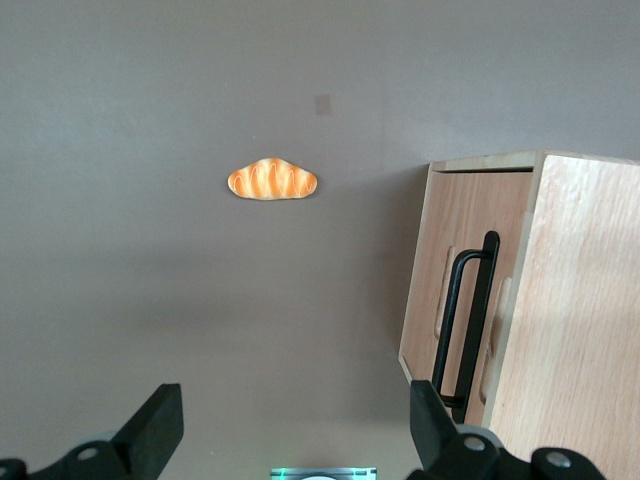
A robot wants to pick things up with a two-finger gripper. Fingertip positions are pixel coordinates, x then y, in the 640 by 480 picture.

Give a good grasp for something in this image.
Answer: [[273, 153], [274, 204]]

